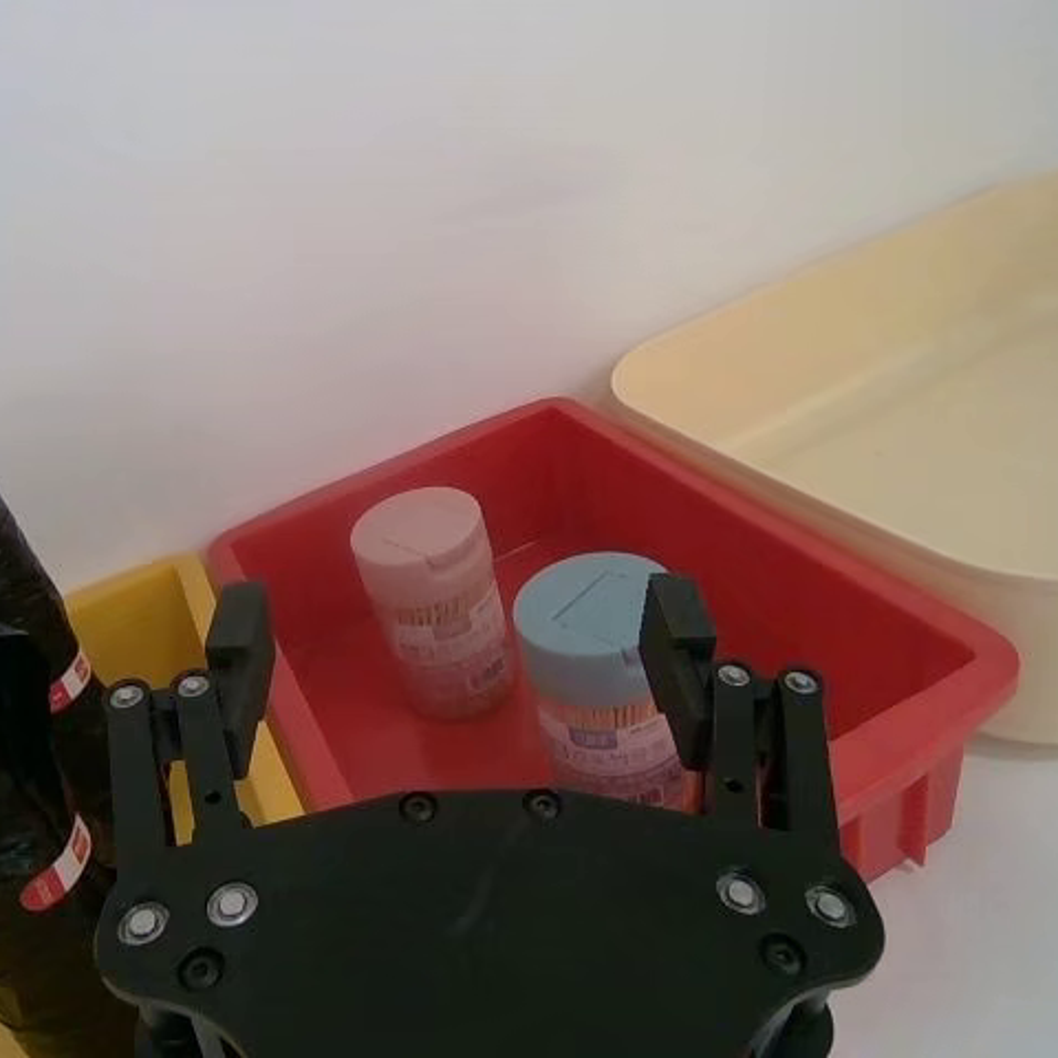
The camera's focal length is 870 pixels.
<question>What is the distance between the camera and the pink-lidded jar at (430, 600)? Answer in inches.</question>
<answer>Approximately 12.3 in.</answer>
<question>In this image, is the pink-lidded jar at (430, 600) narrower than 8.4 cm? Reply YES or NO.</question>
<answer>YES</answer>
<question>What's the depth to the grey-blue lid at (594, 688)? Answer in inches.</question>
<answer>9.7 in or so.</answer>
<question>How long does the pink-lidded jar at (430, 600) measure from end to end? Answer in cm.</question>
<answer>Probably 9.1 cm.</answer>
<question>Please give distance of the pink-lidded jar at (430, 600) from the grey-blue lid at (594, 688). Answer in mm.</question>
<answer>About 83 mm.</answer>
